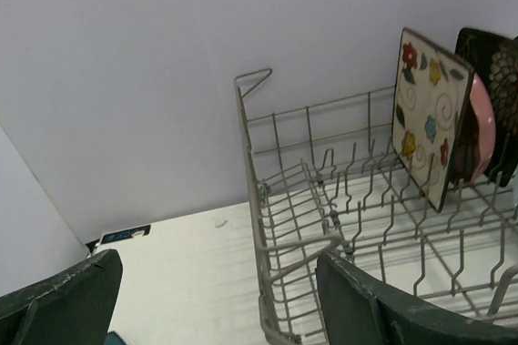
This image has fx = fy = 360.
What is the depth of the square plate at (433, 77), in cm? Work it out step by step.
Actual span ≈ 20.9 cm
Edges: (420, 188), (438, 45)
Span in the image = √((438 − 420)² + (188 − 45)²) = 144 px
Distance from the camera = focal length × actual span / span in the image = 360 × 20.9 / 144 = 52.2 cm
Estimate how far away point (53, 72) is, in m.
0.570
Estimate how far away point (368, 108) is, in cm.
63.7
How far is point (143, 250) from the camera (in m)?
0.695
